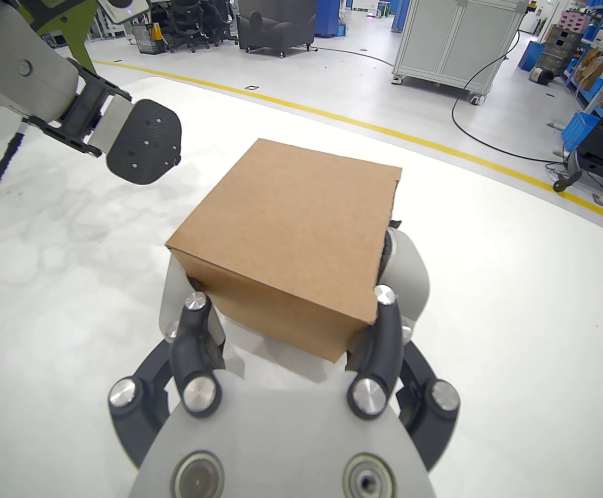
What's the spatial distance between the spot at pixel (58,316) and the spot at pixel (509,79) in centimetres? 474.9 centimetres
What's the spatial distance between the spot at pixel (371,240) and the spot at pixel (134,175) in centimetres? 16.1 centimetres
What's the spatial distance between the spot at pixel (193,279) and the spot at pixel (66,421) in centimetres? 13.1 centimetres
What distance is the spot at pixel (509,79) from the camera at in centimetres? 275.4 centimetres
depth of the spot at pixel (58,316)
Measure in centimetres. 16.2 centimetres
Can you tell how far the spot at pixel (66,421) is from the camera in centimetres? 12.2 centimetres
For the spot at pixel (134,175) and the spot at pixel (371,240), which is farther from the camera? The spot at pixel (134,175)
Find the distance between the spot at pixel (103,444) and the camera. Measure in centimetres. 11.6 centimetres
